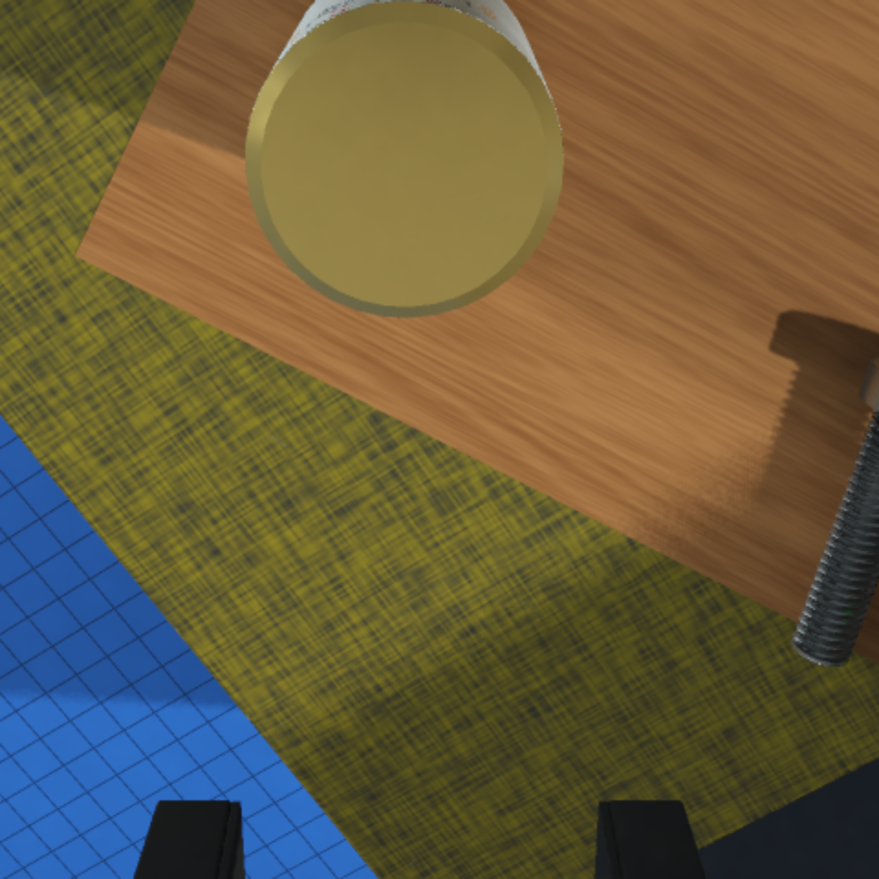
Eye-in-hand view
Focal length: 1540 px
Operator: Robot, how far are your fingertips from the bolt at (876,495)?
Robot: 15.2 inches
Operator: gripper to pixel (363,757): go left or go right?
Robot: Left
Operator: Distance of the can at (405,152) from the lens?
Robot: 13.9 inches
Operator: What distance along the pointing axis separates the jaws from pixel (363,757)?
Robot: 14.1 inches
